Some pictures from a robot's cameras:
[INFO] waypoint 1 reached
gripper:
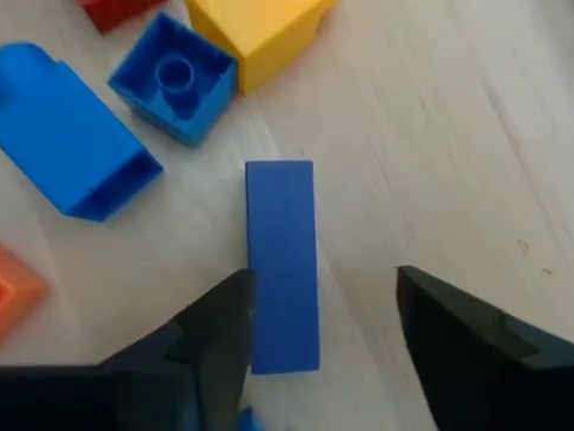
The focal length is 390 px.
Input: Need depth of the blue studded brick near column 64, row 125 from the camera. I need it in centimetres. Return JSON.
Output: {"value_cm": 11.6}
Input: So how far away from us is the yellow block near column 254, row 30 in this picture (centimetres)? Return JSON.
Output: {"value_cm": 12.6}
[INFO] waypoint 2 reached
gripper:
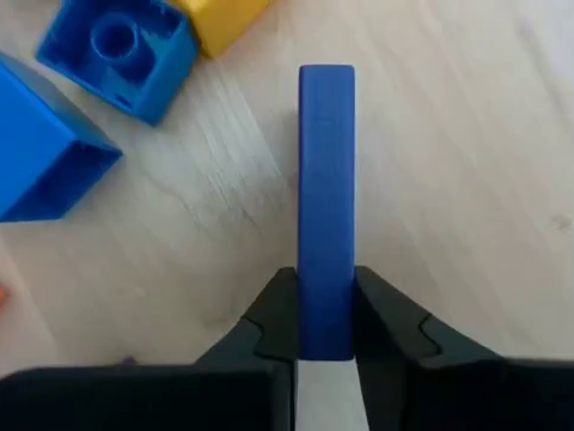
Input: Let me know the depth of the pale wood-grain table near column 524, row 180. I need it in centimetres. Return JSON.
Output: {"value_cm": 13.1}
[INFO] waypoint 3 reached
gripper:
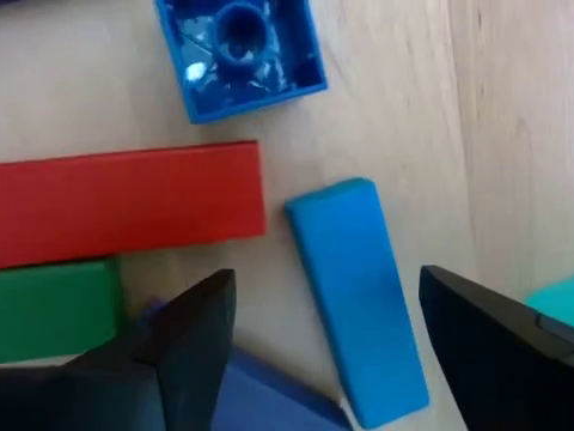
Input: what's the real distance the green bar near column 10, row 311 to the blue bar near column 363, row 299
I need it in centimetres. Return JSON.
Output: {"value_cm": 9.0}
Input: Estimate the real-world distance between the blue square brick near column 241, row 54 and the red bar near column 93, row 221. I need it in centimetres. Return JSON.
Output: {"value_cm": 5.2}
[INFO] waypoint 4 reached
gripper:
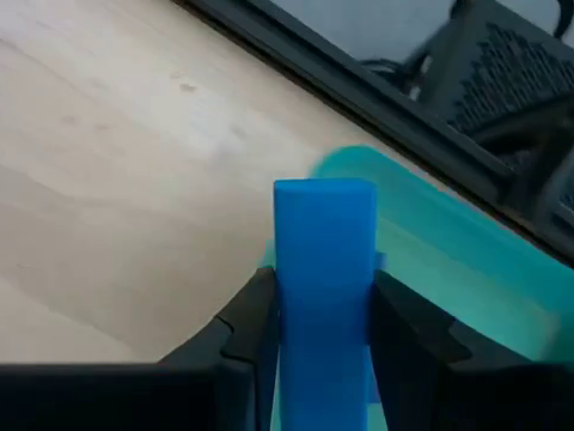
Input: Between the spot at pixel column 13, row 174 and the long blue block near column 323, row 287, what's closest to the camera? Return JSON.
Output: {"value": "long blue block near column 323, row 287"}
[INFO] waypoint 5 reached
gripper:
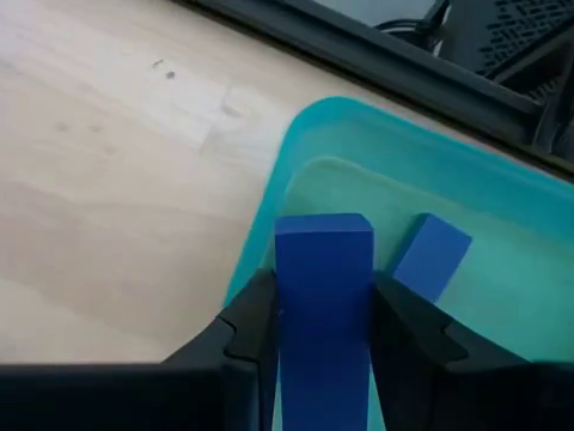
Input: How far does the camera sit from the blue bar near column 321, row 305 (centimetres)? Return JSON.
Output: {"value_cm": 9.3}
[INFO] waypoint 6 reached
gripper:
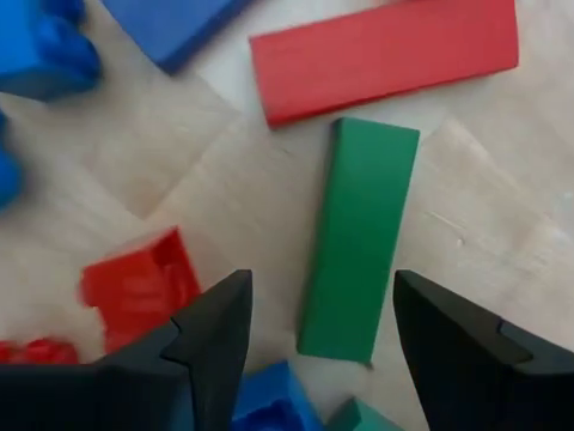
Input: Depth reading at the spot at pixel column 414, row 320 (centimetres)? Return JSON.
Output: {"value_cm": 9.1}
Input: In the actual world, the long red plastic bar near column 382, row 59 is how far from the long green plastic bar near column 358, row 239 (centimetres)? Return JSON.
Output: {"value_cm": 5.3}
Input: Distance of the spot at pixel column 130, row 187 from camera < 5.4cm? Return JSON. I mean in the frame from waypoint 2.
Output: {"value": false}
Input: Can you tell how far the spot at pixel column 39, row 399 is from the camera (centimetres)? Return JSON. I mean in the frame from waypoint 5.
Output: {"value_cm": 3.6}
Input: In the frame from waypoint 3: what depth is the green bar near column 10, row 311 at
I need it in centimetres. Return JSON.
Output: {"value_cm": 9.4}
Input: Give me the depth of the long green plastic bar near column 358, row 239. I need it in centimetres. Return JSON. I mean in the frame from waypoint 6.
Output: {"value_cm": 12.0}
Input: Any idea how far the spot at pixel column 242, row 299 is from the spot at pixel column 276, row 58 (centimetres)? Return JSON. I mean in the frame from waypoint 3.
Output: {"value_cm": 6.9}
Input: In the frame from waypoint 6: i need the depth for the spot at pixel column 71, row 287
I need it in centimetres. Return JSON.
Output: {"value_cm": 13.2}
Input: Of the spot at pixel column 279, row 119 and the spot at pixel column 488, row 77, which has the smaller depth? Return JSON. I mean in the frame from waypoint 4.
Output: {"value": "spot at pixel column 279, row 119"}
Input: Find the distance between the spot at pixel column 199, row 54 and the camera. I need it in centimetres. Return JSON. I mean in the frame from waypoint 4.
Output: {"value_cm": 19.5}
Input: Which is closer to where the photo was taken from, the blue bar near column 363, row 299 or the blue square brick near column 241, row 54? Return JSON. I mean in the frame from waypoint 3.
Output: {"value": "blue square brick"}
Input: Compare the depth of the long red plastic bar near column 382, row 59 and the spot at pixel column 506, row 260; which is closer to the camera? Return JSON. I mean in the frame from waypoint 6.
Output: {"value": "long red plastic bar near column 382, row 59"}
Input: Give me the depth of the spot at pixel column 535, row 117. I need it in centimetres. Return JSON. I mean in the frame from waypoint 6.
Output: {"value_cm": 12.7}
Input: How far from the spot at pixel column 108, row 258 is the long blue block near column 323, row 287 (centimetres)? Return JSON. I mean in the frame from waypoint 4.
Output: {"value_cm": 13.3}
